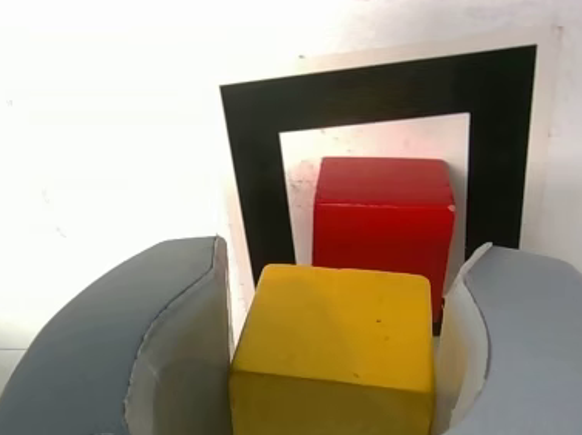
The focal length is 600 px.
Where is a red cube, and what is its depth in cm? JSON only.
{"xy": [383, 212], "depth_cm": 17.3}
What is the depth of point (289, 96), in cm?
19.9
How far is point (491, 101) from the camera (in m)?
0.187
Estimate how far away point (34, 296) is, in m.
0.271
